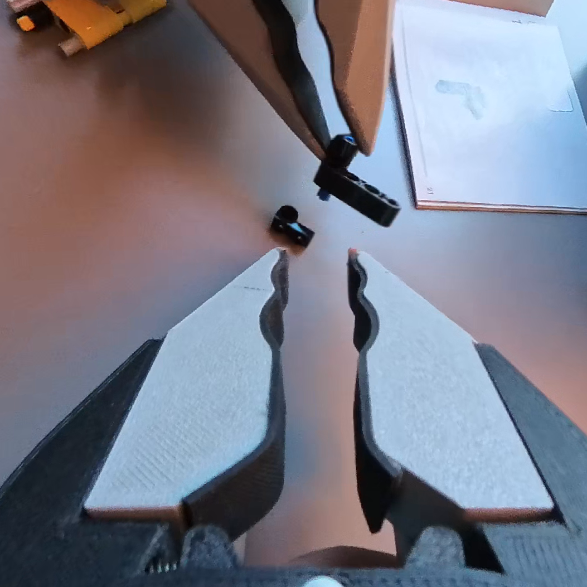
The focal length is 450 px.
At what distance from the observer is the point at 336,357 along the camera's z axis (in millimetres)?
160

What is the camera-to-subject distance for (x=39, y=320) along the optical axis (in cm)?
14.6

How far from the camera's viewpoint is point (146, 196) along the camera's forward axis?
16.6 centimetres

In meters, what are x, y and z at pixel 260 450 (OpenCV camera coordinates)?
(-0.005, 0.025, 0.071)

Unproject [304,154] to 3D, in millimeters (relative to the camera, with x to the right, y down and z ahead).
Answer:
(5, -57, 185)

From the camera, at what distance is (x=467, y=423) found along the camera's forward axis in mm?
75

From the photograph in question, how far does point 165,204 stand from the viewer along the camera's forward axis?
0.166 m

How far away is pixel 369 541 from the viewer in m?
0.142

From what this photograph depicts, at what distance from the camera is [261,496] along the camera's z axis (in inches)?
2.85

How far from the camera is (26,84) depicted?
0.171m

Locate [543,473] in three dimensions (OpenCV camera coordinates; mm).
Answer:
(39, 28, 66)

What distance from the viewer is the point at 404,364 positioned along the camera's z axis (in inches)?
3.46
